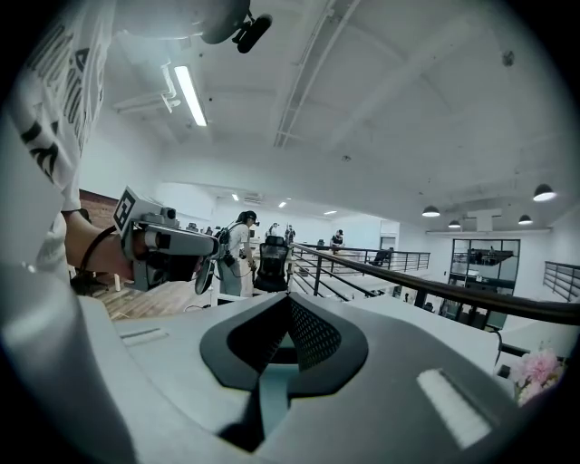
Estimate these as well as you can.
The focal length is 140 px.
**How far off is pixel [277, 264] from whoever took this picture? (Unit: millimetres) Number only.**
2285

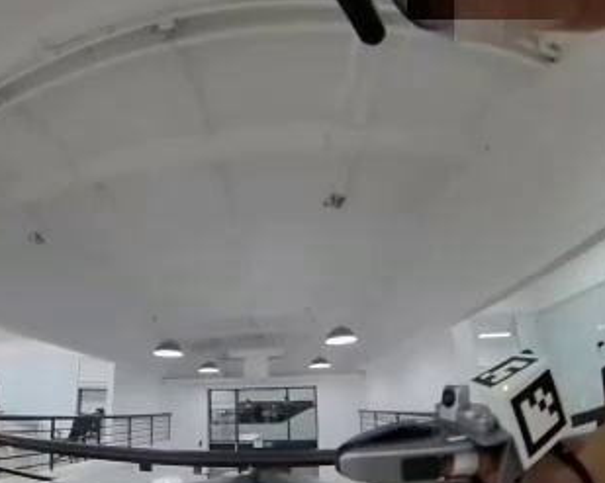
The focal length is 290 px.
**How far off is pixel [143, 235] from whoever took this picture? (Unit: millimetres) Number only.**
3713

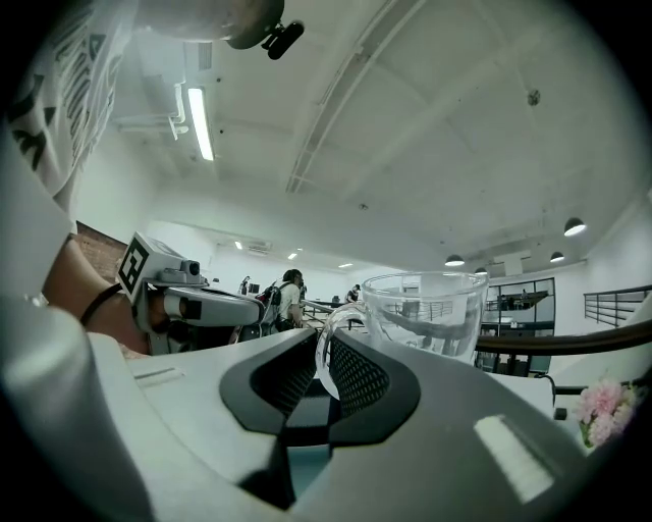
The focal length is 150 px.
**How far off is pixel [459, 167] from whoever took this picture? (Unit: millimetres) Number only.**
2142

